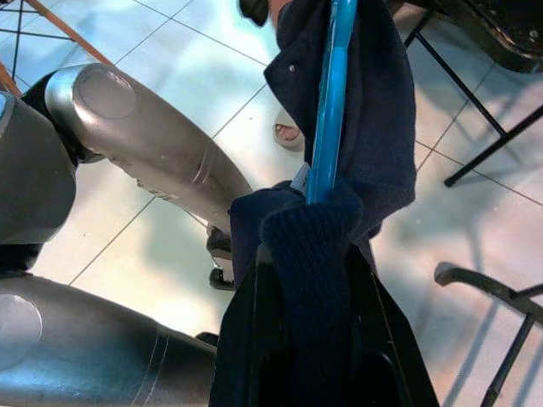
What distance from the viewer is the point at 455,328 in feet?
2.225

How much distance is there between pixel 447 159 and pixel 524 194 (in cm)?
18.5

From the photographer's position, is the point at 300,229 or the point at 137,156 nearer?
the point at 300,229

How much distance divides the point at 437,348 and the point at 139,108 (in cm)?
67.2

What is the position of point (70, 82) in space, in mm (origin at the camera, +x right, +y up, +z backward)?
(-169, 102, -287)

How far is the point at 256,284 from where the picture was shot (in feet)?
0.235

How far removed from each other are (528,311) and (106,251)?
92.7 cm

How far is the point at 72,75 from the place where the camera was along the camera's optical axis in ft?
0.954

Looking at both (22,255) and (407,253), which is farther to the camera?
(407,253)

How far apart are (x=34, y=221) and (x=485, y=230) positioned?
80.7 cm

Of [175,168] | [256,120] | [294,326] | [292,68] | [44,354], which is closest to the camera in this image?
[294,326]

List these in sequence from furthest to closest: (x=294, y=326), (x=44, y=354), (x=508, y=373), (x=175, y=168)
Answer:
1. (x=508, y=373)
2. (x=175, y=168)
3. (x=44, y=354)
4. (x=294, y=326)

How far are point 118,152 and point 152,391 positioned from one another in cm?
22.4

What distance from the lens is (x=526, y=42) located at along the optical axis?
504 millimetres

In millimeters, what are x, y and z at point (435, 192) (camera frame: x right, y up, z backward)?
(379, 27, -788)

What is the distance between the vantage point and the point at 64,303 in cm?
26.9

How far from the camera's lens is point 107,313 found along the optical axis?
295mm

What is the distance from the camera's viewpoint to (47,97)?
0.289 meters

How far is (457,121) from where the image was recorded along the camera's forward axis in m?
0.842

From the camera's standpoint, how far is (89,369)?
273 millimetres

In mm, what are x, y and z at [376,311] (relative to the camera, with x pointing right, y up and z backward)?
(21, -21, -68)

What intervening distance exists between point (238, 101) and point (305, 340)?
1.040 metres
